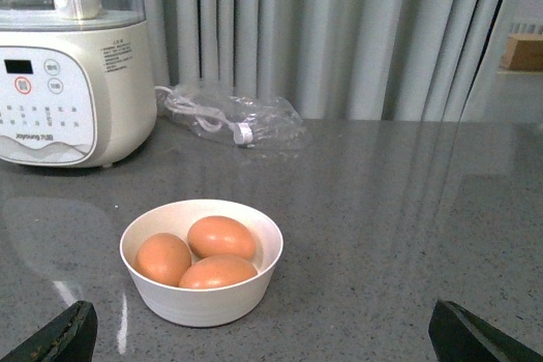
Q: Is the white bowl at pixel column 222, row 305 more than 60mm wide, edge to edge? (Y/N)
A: Y.
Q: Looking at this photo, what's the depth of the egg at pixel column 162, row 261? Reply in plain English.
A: The egg at pixel column 162, row 261 appears at a camera distance of 292mm.
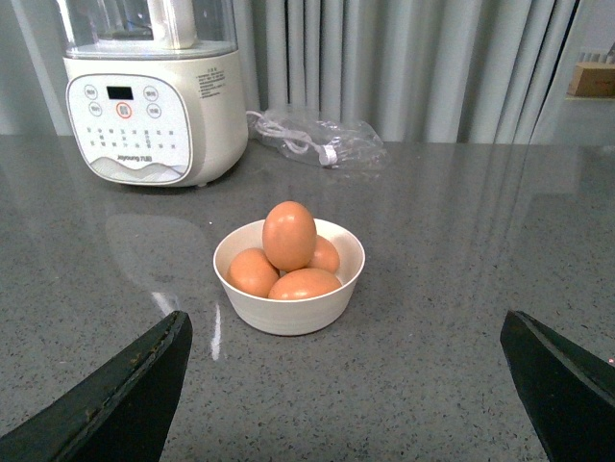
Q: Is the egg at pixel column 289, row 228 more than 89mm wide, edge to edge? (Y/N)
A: N.
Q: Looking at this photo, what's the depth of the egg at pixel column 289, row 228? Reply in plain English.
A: The egg at pixel column 289, row 228 appears at a camera distance of 282mm.
